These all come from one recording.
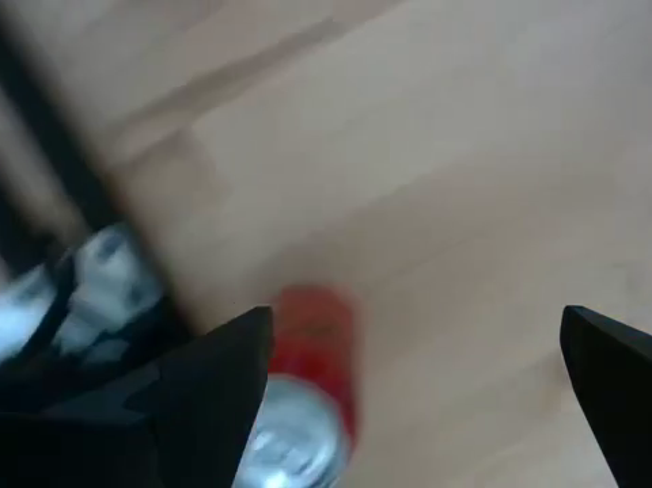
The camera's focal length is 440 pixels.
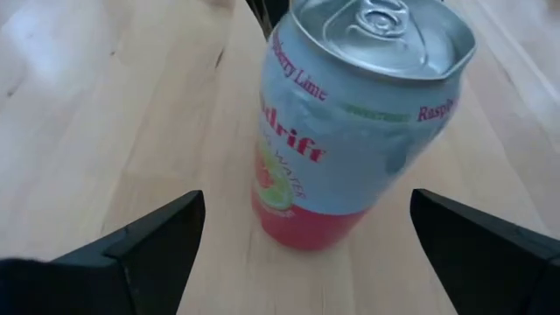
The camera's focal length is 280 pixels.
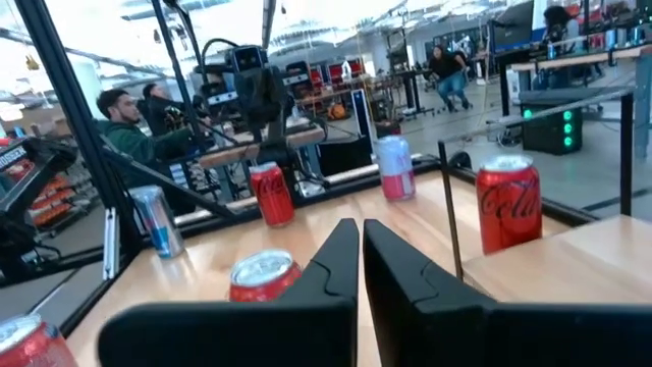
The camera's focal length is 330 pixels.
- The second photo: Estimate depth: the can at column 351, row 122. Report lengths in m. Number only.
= 0.085
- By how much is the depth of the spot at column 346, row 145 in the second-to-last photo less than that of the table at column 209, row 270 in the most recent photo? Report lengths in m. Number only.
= 0.461
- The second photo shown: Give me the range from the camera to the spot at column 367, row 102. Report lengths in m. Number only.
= 0.082
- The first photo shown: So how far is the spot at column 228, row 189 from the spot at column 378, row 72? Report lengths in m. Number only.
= 0.114
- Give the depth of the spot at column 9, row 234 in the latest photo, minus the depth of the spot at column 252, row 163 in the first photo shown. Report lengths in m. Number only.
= 0.391
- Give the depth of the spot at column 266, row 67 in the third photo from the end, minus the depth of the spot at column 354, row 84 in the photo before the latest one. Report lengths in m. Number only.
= 0.183
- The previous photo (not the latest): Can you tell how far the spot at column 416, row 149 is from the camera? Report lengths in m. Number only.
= 0.095
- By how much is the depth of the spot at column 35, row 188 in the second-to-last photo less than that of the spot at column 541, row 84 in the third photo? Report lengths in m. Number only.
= 3.473
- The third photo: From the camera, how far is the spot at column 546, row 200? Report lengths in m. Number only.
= 0.493
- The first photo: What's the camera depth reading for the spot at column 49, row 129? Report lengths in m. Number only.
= 0.266
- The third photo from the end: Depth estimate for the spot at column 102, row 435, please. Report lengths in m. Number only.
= 0.053
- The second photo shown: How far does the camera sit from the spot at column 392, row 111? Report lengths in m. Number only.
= 0.083
